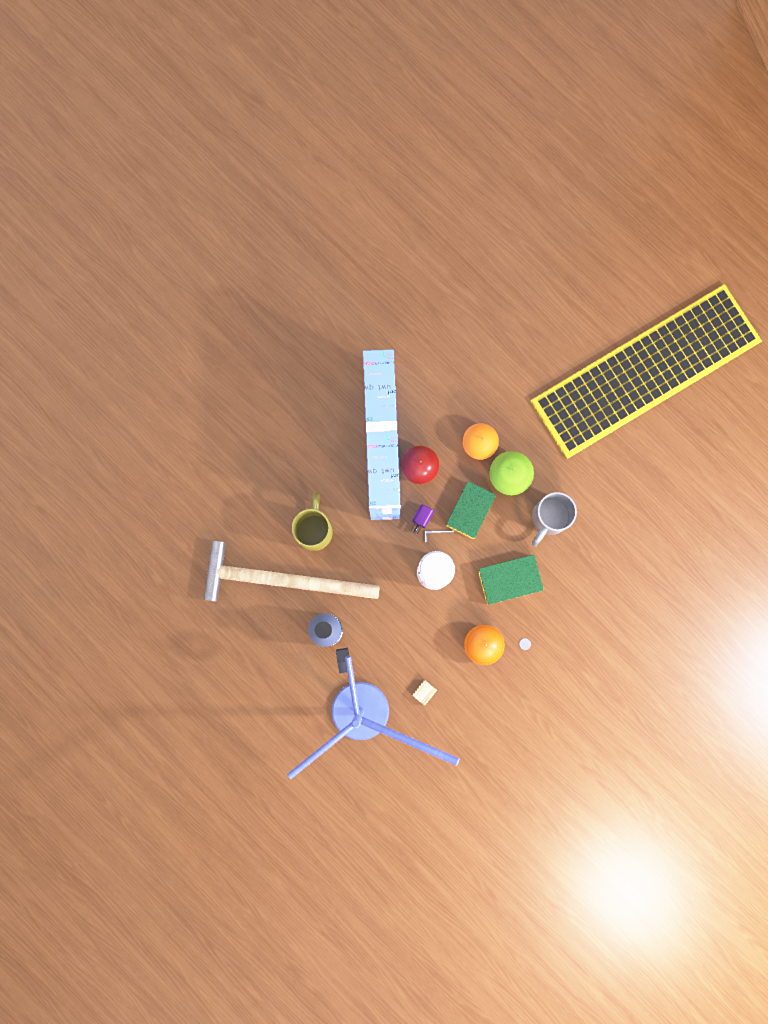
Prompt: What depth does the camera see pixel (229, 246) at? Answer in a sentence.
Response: It's roughly 2.17 meters from the lens.

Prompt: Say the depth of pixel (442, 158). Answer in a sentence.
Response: That's 2.18 meters.

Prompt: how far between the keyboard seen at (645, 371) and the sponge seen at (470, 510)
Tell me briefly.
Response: Looks like 0.43 meters.

